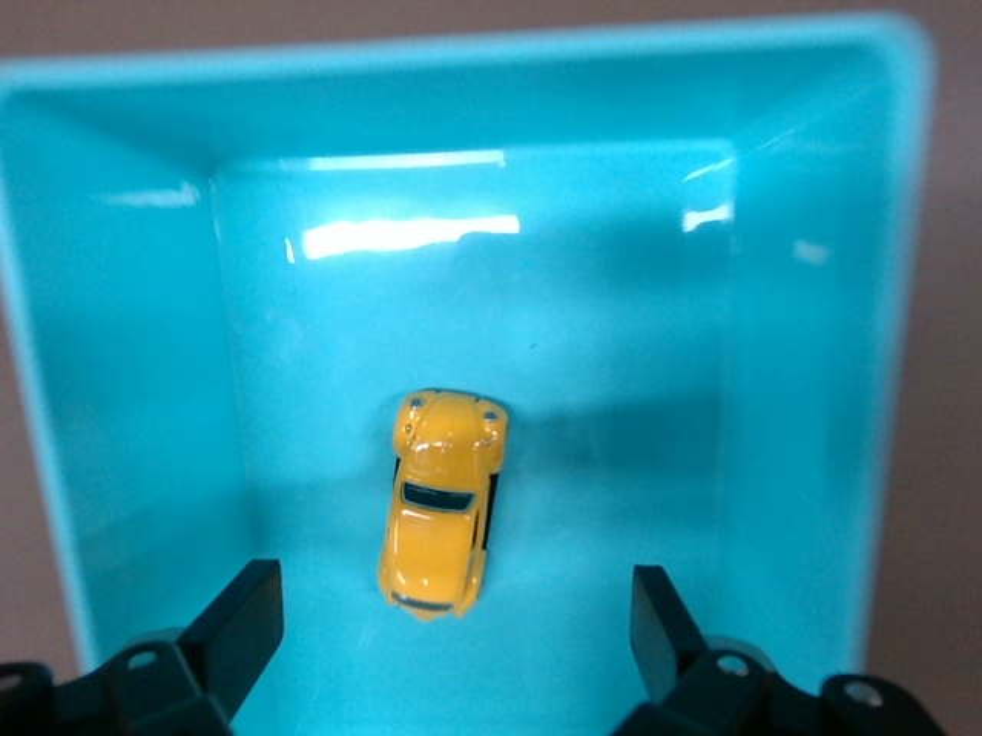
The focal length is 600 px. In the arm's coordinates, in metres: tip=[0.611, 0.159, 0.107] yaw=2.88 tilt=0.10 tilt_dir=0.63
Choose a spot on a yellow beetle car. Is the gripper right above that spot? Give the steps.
Yellow beetle car: pixel (448, 436)
Where the gripper would land: (484, 487)
Offset right in the image ≈ -0.014 m
Offset up in the image ≈ 0.023 m
Image right, in the arm's axes = (cos(yaw), sin(yaw)) = (cos(2.88), sin(2.88)) = (-0.966, 0.259)
Image up, in the arm's axes = (-sin(yaw), cos(yaw)) = (-0.259, -0.966)
Move = offset right × image right + offset up × image up = -0.014 × (-0.966, 0.259) + 0.023 × (-0.259, -0.966) = (0.008, -0.026) m
New position = tip + move = (0.611, 0.159) + (0.008, -0.026) = (0.619, 0.133) m
Length of the move = √(0.008² + (-0.026)²) = 0.027 m
Lined up (within 0.02 m)? 0.027 ≥ 0.02, so no
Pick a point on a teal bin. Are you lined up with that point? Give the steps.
Teal bin: pixel (635, 236)
Where the gripper would land: (484, 487)
Offset right in the image ≈ 0.064 m
Offset up in the image ≈ 0.103 m
Image right, in the arm's axes = (cos(yaw), sin(yaw)) = (cos(2.88), sin(2.88)) = (-0.966, 0.259)
Image up, in the arm's axes = (-sin(yaw), cos(yaw)) = (-0.259, -0.966)
Move = offset right × image right + offset up × image up = 0.064 × (-0.966, 0.259) + 0.103 × (-0.259, -0.966) = (-0.089, -0.083) m
New position = tip + move = (0.611, 0.159) + (-0.089, -0.083) = (0.522, 0.076) m
Length of the move = √((-0.089)² + (-0.083)²) = 0.122 m
Lined up (within 0.02 m)? 0.122 ≥ 0.02, so no
